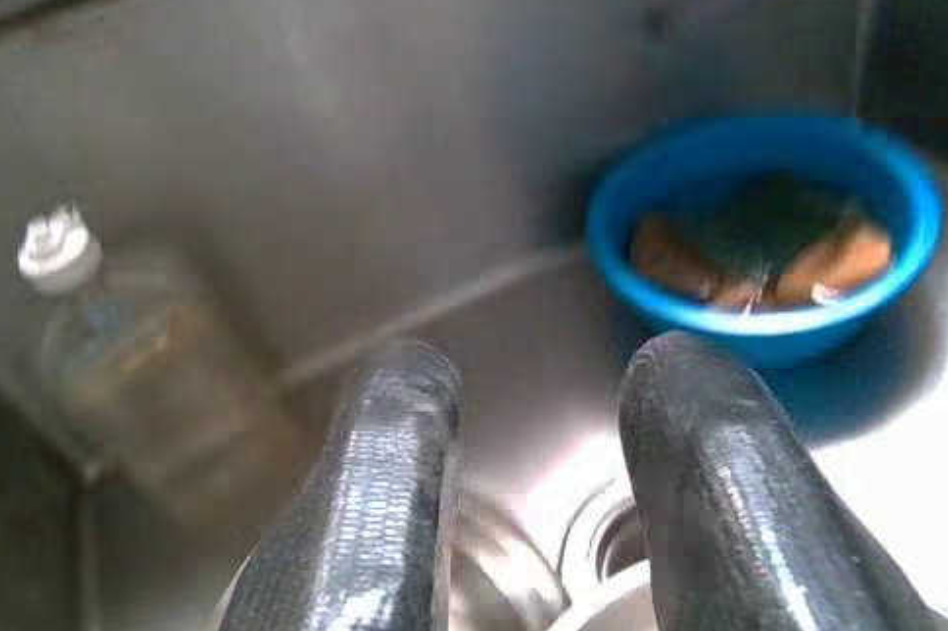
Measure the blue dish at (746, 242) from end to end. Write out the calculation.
Physical size ≈ 16.0 cm
Edges: (588, 242), (937, 242)
Apparent size = 937 - 588 = 349 px
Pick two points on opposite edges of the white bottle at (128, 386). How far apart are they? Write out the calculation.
Physical size ≈ 7.6 cm
Edges: (77, 427), (217, 315)
Apparent size = √((217 - 77)² + (427 - 315)²) = 179 px
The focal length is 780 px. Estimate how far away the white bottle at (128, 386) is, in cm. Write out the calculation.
Distance from the camera = focal length × physical size / apparent size = 780 × 7.6 / 179 = 33.1 cm
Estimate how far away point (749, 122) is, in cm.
41.8
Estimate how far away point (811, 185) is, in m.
0.415
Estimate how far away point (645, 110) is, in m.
0.415
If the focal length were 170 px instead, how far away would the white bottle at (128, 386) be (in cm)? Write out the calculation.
Distance from the camera = focal length × physical size / apparent size = 170 × 7.6 / 179 = 7.2 cm
